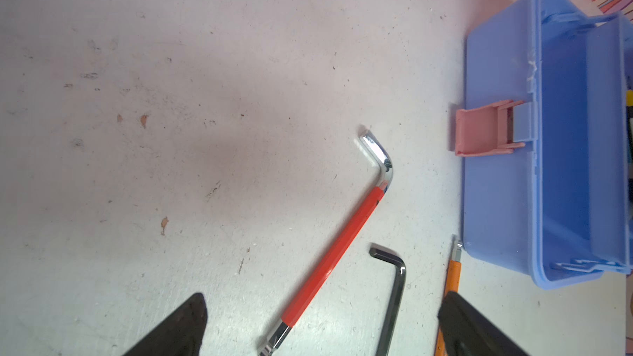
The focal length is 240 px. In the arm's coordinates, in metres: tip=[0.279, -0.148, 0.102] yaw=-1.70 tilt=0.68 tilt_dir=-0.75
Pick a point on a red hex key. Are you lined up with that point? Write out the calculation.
Red hex key: pixel (332, 259)
Spot straight below the gripper: (266, 255)
Gap right in the image: about 0.050 m
Gap up in the image: about -0.007 m
Image right, in the arm's axes = (cos(yaw), sin(yaw)) = (cos(-1.70), sin(-1.70)) = (-0.129, -0.992)
Image up, in the arm's axes = (-sin(yaw), cos(yaw)) = (0.992, -0.129)
Move = gap right * image right + gap up * image up = 0.050 * (-0.129, -0.992) + (-0.007) * (0.992, -0.129) = (-0.013, -0.049) m
New position = tip + move = (0.279, -0.148) + (-0.013, -0.049) = (0.266, -0.197) m
Length of the move = sqrt((-0.013)^2 + (-0.049)^2) = 0.051 m
Lined up (within 0.02 m)? 0.051 >= 0.02, so no
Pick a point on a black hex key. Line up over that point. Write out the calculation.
Black hex key: pixel (393, 302)
Spot straight below the gripper: (266, 255)
Gap right in the image: about 0.118 m
Gap up in the image: about -0.053 m
Image right, in the arm's axes = (cos(yaw), sin(yaw)) = (cos(-1.70), sin(-1.70)) = (-0.129, -0.992)
Image up, in the arm's axes = (-sin(yaw), cos(yaw)) = (0.992, -0.129)
Move = gap right * image right + gap up * image up = 0.118 * (-0.129, -0.992) + (-0.053) * (0.992, -0.129) = (-0.068, -0.110) m
New position = tip + move = (0.279, -0.148) + (-0.068, -0.110) = (0.211, -0.258) m
Length of the move = sqrt((-0.068)^2 + (-0.110)^2) = 0.129 m
Lined up to begin with (within 0.02 m)? 0.129 >= 0.02, so no
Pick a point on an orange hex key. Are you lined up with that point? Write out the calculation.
Orange hex key: pixel (451, 280)
Spot straight below the gripper: (266, 255)
Gap right in the image: about 0.192 m
Gap up in the image: about -0.044 m
Image right, in the arm's axes = (cos(yaw), sin(yaw)) = (cos(-1.70), sin(-1.70)) = (-0.129, -0.992)
Image up, in the arm's axes = (-sin(yaw), cos(yaw)) = (0.992, -0.129)
Move = gap right * image right + gap up * image up = 0.192 * (-0.129, -0.992) + (-0.044) * (0.992, -0.129) = (-0.068, -0.185) m
New position = tip + move = (0.279, -0.148) + (-0.068, -0.185) = (0.211, -0.333) m
Length of the move = sqrt((-0.068)^2 + (-0.185)^2) = 0.197 m
Lined up (within 0.02 m)? 0.197 >= 0.02, so no
